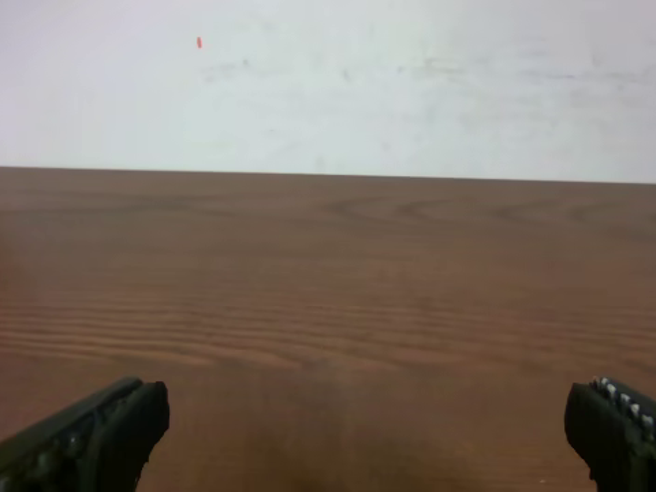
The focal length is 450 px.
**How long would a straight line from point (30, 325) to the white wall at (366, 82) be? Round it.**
17 inches

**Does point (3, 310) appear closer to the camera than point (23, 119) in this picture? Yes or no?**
yes

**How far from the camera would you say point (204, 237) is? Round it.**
19 inches

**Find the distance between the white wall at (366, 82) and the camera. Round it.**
21 inches

